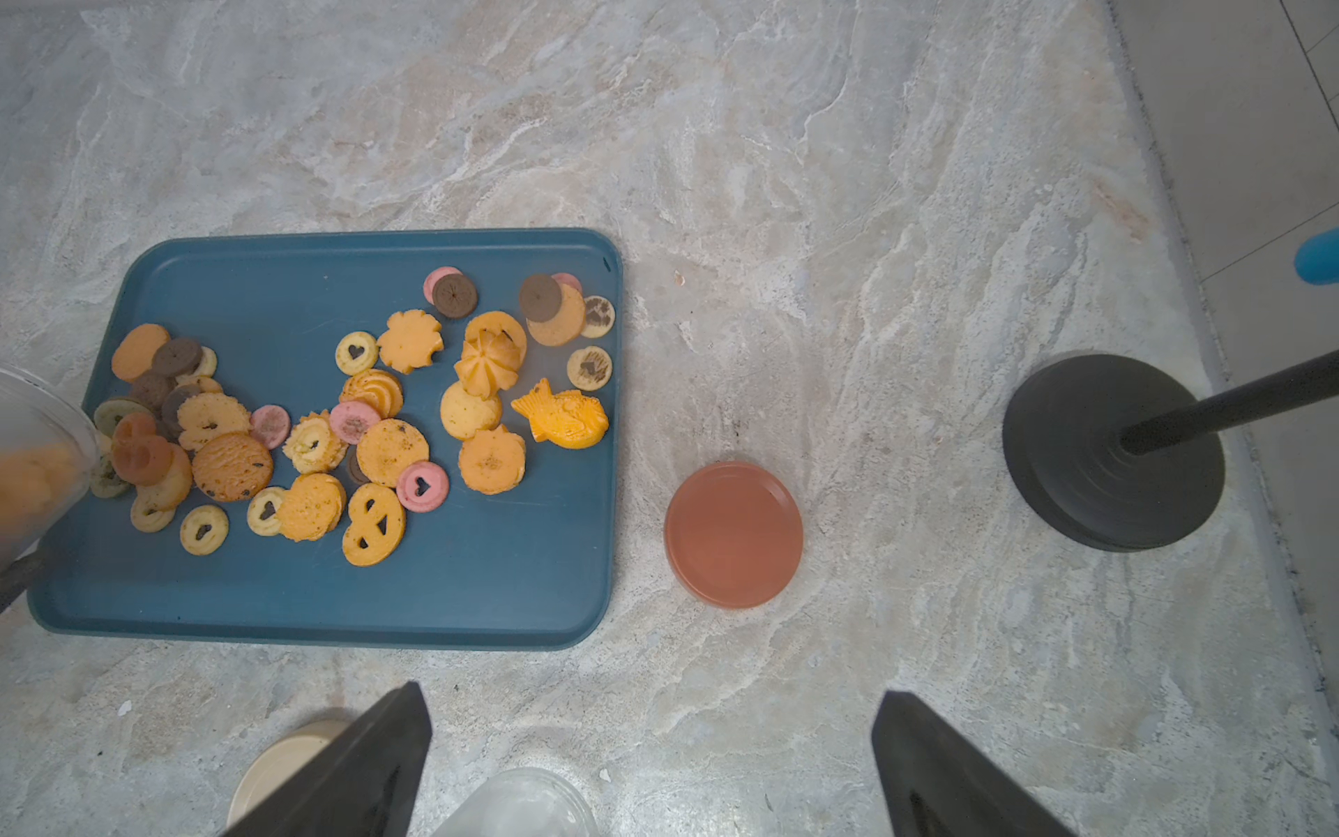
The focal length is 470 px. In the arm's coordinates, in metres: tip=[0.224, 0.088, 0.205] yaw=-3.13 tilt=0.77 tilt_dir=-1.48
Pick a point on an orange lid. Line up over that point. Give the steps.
Orange lid: at (734, 535)
Spot straight below the gripper: (677, 638)
Offset right in the image ≈ 0.035 m
Offset up in the image ≈ 0.055 m
Image right, in the arm's axes = (cos(yaw), sin(yaw)) = (cos(-3.13), sin(-3.13)) = (-1.000, -0.012)
Image up, in the arm's axes = (-sin(yaw), cos(yaw)) = (0.012, -1.000)
Move = offset right × image right + offset up × image up = 0.035 × (-1.000, -0.012) + 0.055 × (0.012, -1.000) = (-0.034, -0.055) m
Goal = tip + move = (0.224, 0.088) + (-0.034, -0.055) = (0.190, 0.033) m
Distance to move = √((-0.034)² + (-0.055)²) = 0.065 m
Lined up already (within 0.02 m)? 0.065 ≥ 0.02, so no
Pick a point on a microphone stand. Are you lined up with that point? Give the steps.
Microphone stand: at (1112, 452)
Spot straight below the gripper: (677, 638)
Offset right in the image ≈ 0.260 m
Offset up in the image ≈ 0.100 m
Image right, in the arm's axes = (cos(yaw), sin(yaw)) = (cos(-3.13), sin(-3.13)) = (-1.000, -0.012)
Image up, in the arm's axes = (-sin(yaw), cos(yaw)) = (0.012, -1.000)
Move = offset right × image right + offset up × image up = 0.260 × (-1.000, -0.012) + 0.100 × (0.012, -1.000) = (-0.259, -0.103) m
Goal = tip + move = (0.224, 0.088) + (-0.259, -0.103) = (-0.035, -0.015) m
Distance to move = √((-0.259)² + (-0.103)²) = 0.279 m
Lined up (within 0.02 m)? 0.279 ≥ 0.02, so no
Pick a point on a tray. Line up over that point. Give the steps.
Tray: at (470, 594)
Spot straight below the gripper: (677, 638)
Offset right in the image ≈ -0.131 m
Offset up in the image ≈ 0.024 m
Image right, in the arm's axes = (cos(yaw), sin(yaw)) = (cos(-3.13), sin(-3.13)) = (-1.000, -0.012)
Image up, in the arm's axes = (-sin(yaw), cos(yaw)) = (0.012, -1.000)
Move = offset right × image right + offset up × image up = -0.131 × (-1.000, -0.012) + 0.024 × (0.012, -1.000) = (0.131, -0.022) m
Goal = tip + move = (0.224, 0.088) + (0.131, -0.022) = (0.355, 0.066) m
Distance to move = √(0.131² + (-0.022)²) = 0.133 m
Lined up already (within 0.02 m)? 0.133 ≥ 0.02, so no
